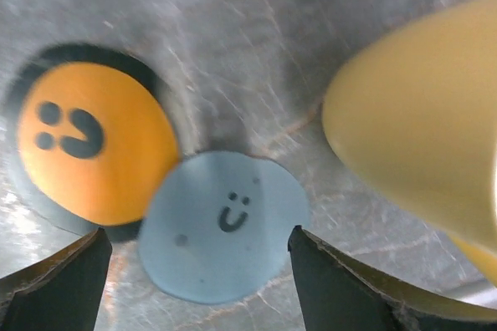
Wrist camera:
- Which way should the gripper drift, left or right, to steer clear of the yellow mug?
- Left
- If you stood in front of the camera looking at it, would the yellow mug be on your right?
- No
